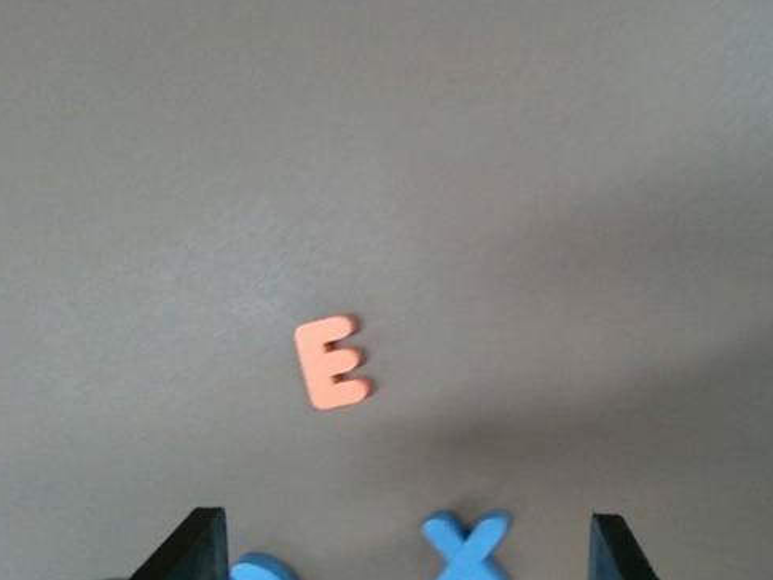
From the wrist cam's viewpoint, getting the tool on the orange letter means going up.
The left-right offset of the orange letter with respect to the end effector is 3.4 cm left.
The distance between the camera and the orange letter comes out to 22.0 cm.
